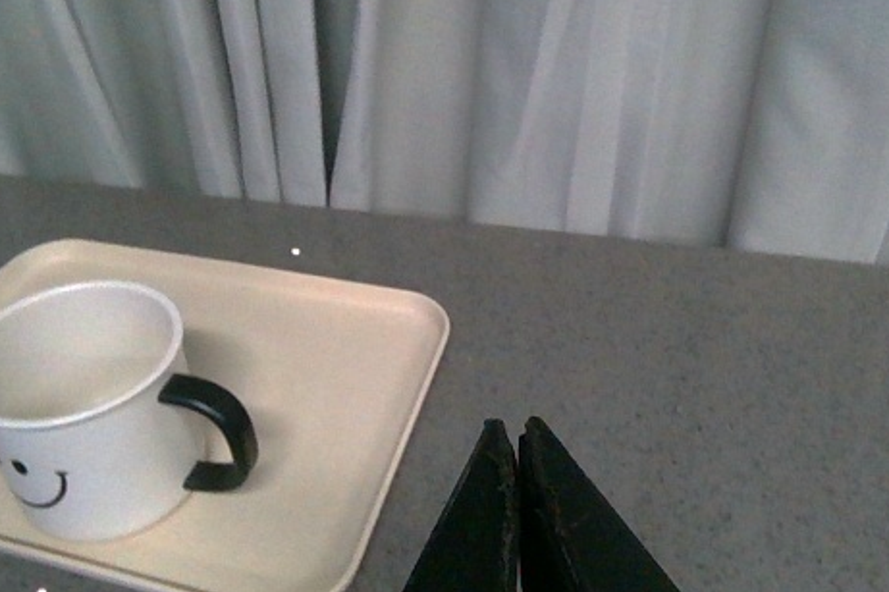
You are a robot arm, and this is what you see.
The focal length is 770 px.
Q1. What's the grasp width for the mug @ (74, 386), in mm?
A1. 83

